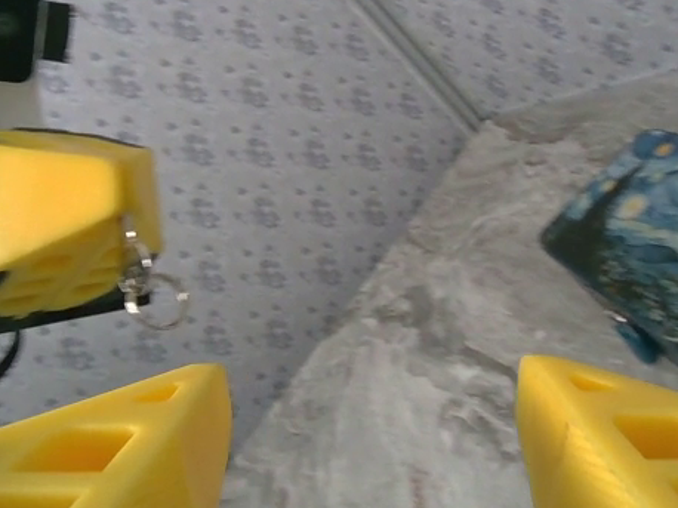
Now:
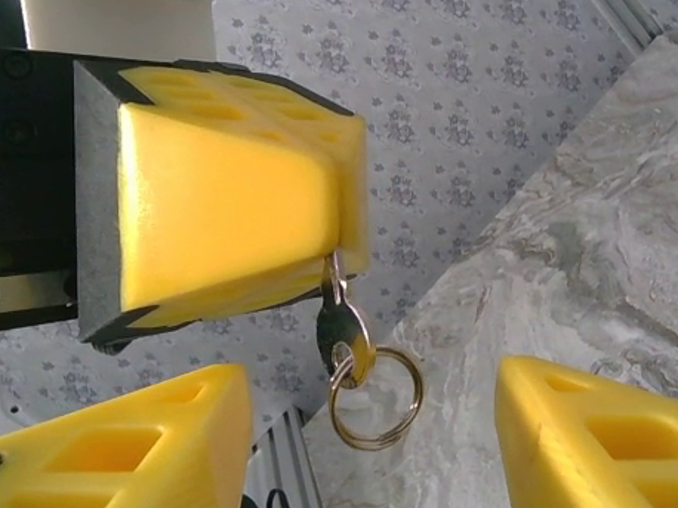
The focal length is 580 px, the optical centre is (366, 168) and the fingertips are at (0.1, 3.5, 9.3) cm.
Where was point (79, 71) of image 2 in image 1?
out of view
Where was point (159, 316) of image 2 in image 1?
[7, 295]
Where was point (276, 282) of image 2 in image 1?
[92, 253]
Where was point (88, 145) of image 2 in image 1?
out of view
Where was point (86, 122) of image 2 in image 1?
out of view
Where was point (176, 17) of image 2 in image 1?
[12, 100]
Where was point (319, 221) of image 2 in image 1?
[111, 196]
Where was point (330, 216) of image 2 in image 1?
[119, 194]
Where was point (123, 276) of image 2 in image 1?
out of view
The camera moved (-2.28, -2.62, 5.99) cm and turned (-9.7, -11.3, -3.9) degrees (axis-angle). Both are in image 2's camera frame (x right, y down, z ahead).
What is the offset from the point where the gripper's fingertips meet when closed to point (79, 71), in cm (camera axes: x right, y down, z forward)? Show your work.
Match in image 1: out of view, so can't triangulate
Depth ≈ 11.7 cm
Right of the camera = (x - centre x) · depth / focal length = (79 - 366) · 11.7 / 580 = -5.8 cm
Down from the camera = (y - centre y) · depth / focal length = (71 - 168) · 11.7 / 580 = -2.0 cm
From the fingertips = (right, down, depth) - fingertips = (-5.8, -2.0, 11.7) - (0.1, 3.5, 9.3) = (-5.9, -5.5, 2.4) cm
Between the fingers? no
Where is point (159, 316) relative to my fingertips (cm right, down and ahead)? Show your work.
Match in image 1: (7, 295)
Lens distortion: small
With the camera's turn undone = (7, 295) rotated by (9.7, 11.3, 3.9) degrees = (151, 169)
Shift in y = 169 - 316 = -147 px
Pixels from centre = 169 - 168 = 1 px
Depth = (focal length · move down - pixels from centre · move ahead) / shift = (580 · (-2.62) - 1 · 5.99) / (-147) = (-1519.6 - 5.99) / (-147) = -1525.59 / (-147) = 10.4 cm
Right of the camera = (x - centre x) · depth / focal length = (159 - 366) · 10.4 / 580 = -3.7 cm
Down from the camera = (y - centre y) · depth / focal length = (316 - 168) · 10.4 / 580 = 2.7 cm
From the fingertips = (right, down, depth) - fingertips = (-3.7, 2.7, 10.4) - (0.1, 3.5, 9.3) = (-3.8, -0.8, 1.1) cm
Between the fingers? maybe
